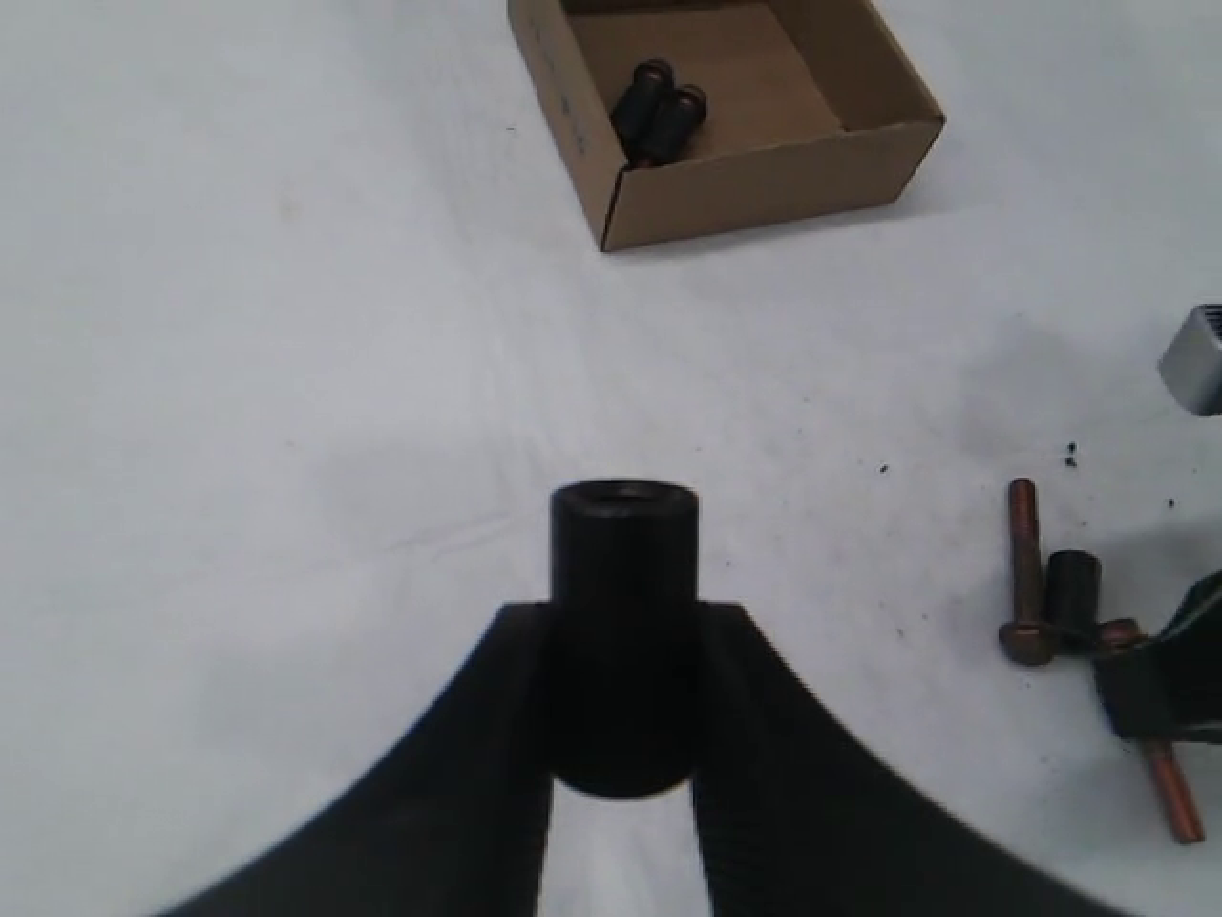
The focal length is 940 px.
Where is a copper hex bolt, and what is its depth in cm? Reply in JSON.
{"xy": [1024, 639], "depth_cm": 32.9}
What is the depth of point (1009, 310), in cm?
41.9
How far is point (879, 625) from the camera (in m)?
0.34
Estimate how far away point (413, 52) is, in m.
0.43
